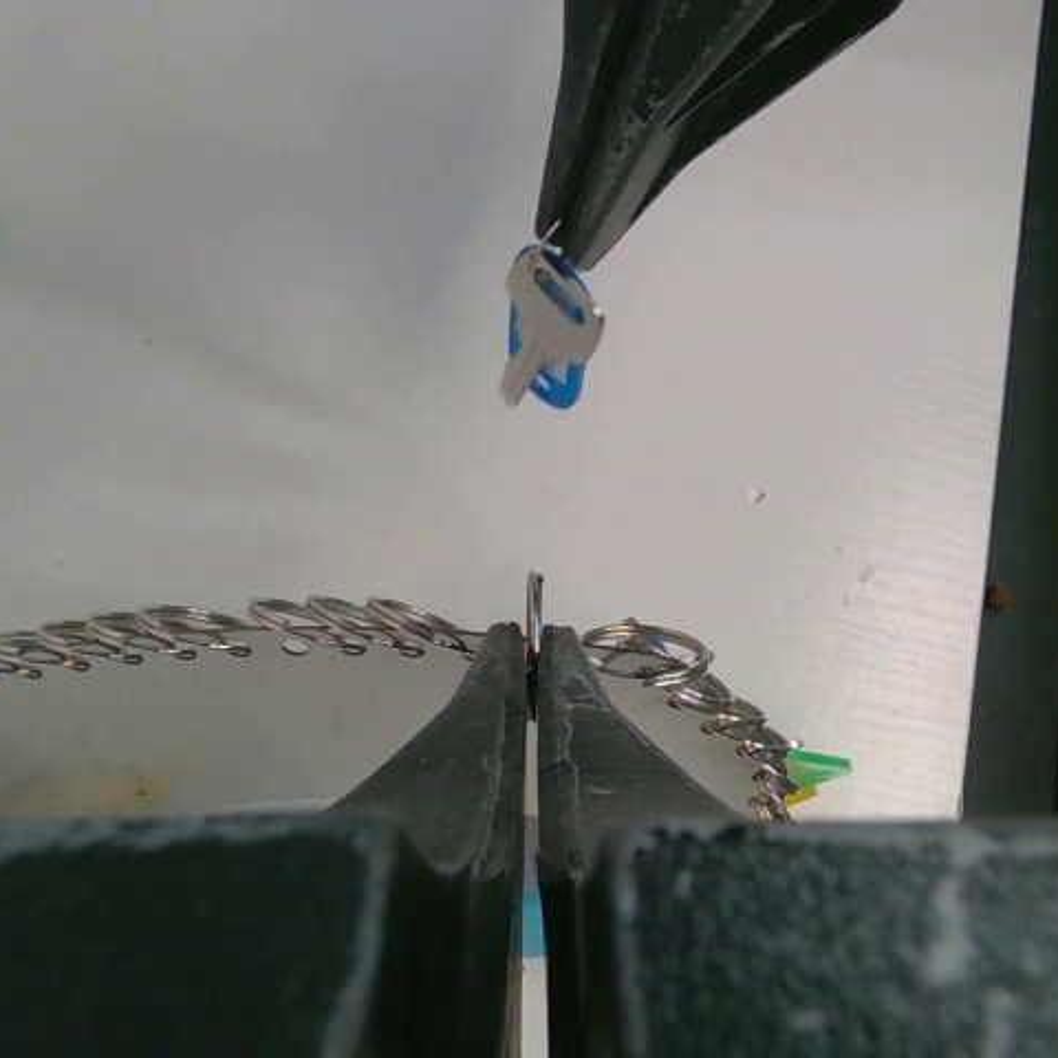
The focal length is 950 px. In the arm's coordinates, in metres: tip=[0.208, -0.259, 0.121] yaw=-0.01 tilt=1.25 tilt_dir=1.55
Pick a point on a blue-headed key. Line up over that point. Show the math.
Blue-headed key: pixel (552, 331)
Going straight down, the gripper lands at: (529, 751)
Offset right in the image ≈ 0.004 m
Offset up in the image ≈ 0.073 m
Image right, in the arm's axes = (cos(yaw), sin(yaw)) = (cos(-0.01), sin(-0.01)) = (1.000, -0.010)
Image up, in the arm's axes = (-sin(yaw), cos(yaw)) = (0.010, 1.000)
Move = offset right * image right + offset up * image up = 0.004 * (1.000, -0.010) + 0.073 * (0.010, 1.000) = (0.005, 0.073) m
New position = tip + move = (0.208, -0.259) + (0.005, 0.073) = (0.213, -0.186) m
Distance to move = sqrt(0.005^2 + 0.073^2) = 0.073 m
Lined up before the move (within 0.02 m)? 0.073 >= 0.02, so no
